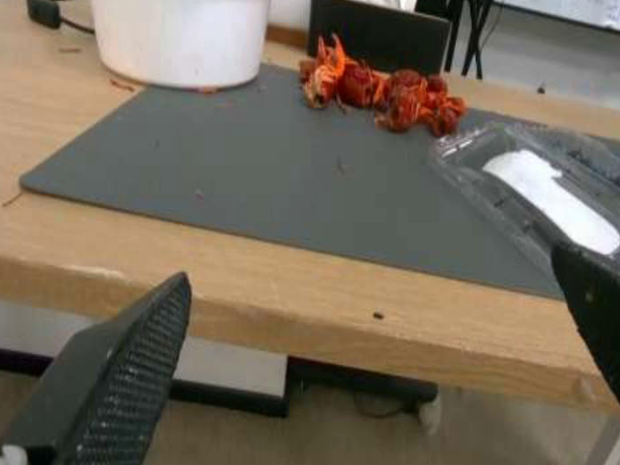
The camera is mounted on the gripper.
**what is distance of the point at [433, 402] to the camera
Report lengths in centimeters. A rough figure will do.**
125

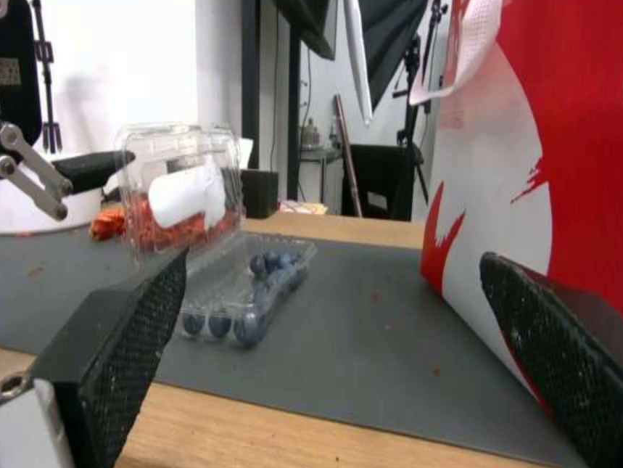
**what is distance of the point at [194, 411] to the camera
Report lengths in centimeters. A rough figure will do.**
22

